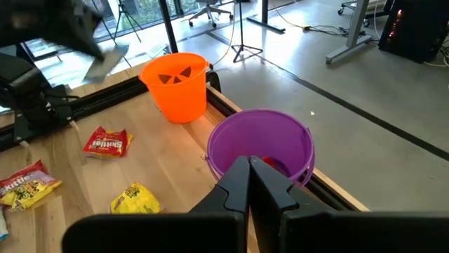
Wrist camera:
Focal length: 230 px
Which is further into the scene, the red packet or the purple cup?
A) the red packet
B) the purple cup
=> A) the red packet
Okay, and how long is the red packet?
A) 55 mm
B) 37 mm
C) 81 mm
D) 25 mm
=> C) 81 mm
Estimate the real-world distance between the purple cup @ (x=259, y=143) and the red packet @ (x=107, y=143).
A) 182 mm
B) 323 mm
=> B) 323 mm
